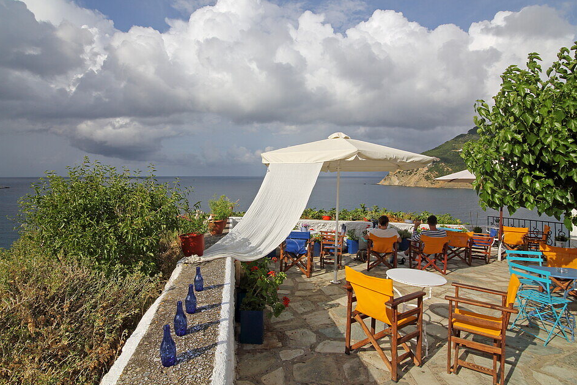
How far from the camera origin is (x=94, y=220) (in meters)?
4.00

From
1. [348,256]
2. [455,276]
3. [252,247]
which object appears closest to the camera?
[252,247]

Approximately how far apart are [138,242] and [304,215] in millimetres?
6651

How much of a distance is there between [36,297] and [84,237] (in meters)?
1.04

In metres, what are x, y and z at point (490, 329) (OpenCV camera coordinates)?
(1.85, 1.25, 3.16)

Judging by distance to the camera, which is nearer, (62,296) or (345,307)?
(62,296)

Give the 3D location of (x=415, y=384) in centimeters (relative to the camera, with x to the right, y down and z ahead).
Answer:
(110, 167, 299)

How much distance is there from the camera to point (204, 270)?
4.05 meters

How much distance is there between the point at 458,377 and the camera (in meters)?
3.10

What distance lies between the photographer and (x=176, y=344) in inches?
89.8

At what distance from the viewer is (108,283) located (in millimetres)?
3613

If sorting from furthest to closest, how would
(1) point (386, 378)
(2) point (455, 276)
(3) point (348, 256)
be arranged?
(3) point (348, 256) > (2) point (455, 276) > (1) point (386, 378)

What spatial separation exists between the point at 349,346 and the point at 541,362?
1.82 metres

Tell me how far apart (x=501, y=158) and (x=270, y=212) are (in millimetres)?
3089

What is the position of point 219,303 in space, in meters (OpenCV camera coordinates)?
(-0.63, 1.00, 2.99)

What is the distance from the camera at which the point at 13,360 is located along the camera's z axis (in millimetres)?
2363

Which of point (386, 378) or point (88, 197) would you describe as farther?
point (88, 197)

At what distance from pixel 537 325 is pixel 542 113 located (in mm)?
2891

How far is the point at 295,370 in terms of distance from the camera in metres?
3.17

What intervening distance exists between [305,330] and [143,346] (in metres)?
2.18

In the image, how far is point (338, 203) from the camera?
6005 millimetres

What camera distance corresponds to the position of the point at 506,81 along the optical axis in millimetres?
3076
